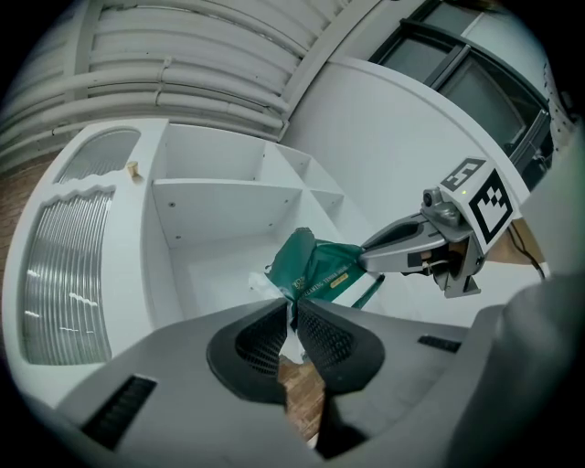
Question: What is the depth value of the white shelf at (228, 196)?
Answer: 11.8 in

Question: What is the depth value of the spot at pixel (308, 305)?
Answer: 3.8 in

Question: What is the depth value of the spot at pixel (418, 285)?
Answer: 24.2 in

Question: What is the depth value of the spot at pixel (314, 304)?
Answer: 3.8 in

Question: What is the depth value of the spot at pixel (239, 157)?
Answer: 20.7 in

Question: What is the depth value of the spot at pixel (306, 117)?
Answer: 41.4 in

